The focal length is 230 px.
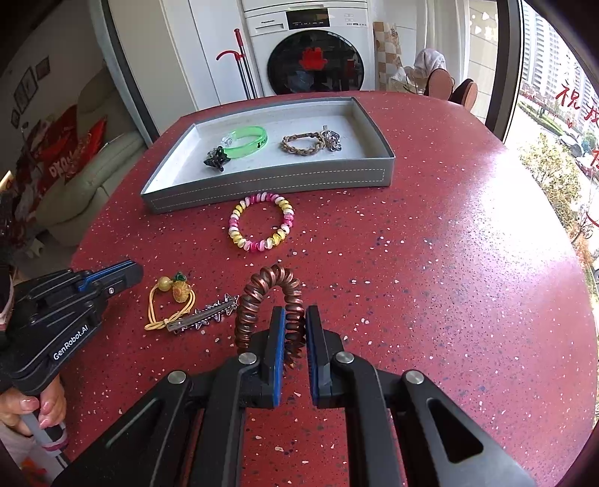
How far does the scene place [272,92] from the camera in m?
1.008

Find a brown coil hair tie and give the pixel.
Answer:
(268, 296)

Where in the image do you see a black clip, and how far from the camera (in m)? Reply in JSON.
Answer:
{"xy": [215, 159], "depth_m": 0.267}

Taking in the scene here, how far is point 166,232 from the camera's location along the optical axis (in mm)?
234

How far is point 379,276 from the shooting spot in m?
0.168

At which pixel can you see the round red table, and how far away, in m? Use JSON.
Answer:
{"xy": [449, 262], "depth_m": 0.162}

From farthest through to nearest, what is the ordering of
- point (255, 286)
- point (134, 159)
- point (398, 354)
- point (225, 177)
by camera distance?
point (134, 159), point (225, 177), point (398, 354), point (255, 286)

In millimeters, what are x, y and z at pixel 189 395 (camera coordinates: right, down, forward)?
(-34, 46, 60)

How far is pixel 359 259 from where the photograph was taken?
17.8 cm

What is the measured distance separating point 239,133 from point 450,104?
0.489 m

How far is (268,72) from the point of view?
35.60 inches

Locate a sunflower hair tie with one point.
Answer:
(172,300)

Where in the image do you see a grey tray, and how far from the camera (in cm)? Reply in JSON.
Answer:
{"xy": [262, 187], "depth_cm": 22.6}

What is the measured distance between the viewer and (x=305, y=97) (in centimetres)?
42.1

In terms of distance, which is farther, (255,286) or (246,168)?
(246,168)

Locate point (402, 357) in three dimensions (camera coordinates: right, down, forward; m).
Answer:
(0.073, 0.067, 0.131)

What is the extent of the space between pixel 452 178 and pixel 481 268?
0.421ft

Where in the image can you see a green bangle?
[249,137]

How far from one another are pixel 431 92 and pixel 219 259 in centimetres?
91.2

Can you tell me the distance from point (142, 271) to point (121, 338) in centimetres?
7.4

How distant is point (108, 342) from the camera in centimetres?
16.4

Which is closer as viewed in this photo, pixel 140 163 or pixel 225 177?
pixel 225 177

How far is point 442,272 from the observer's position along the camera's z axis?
159 millimetres
